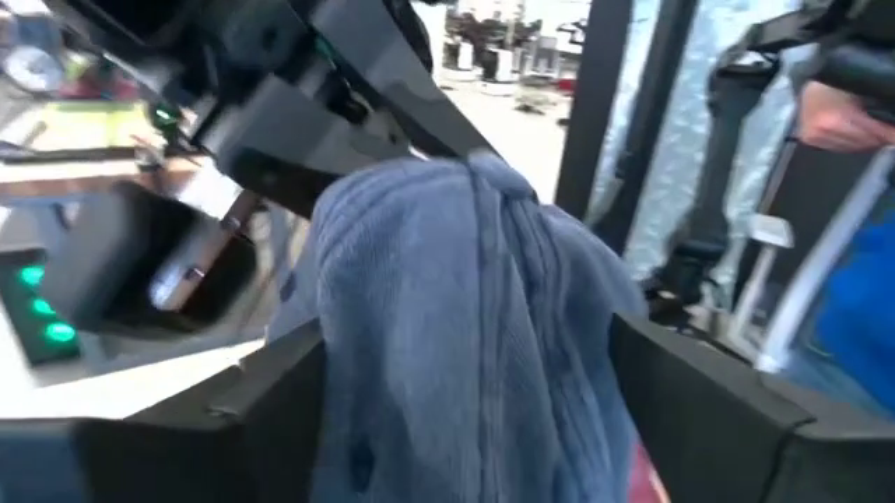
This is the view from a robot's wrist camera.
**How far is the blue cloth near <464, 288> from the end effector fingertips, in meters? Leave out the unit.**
0.021

